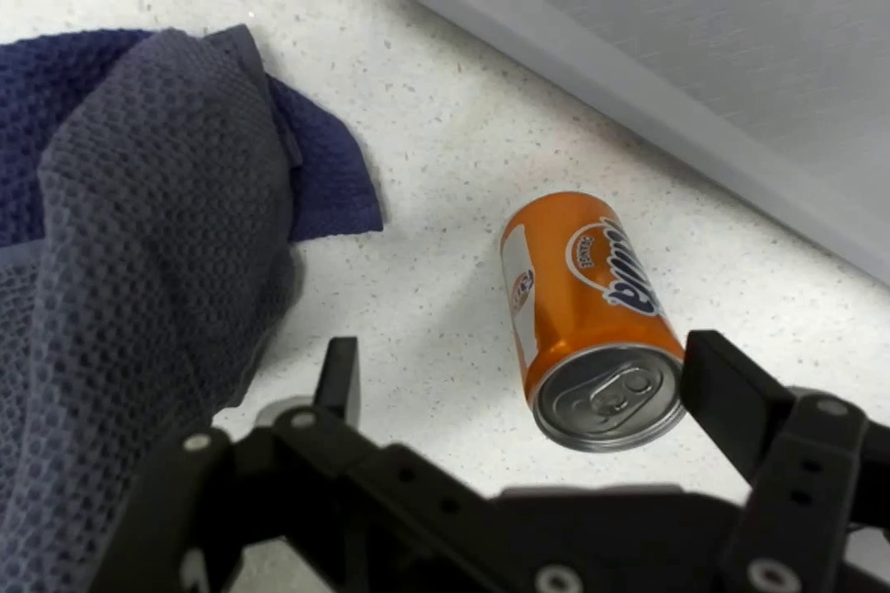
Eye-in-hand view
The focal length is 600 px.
Query: How wide does the hand have to open to take the can?
Result: 5.2 centimeters
Query: please estimate depth for the towel near (93, 326)
Result: 16.8 centimeters
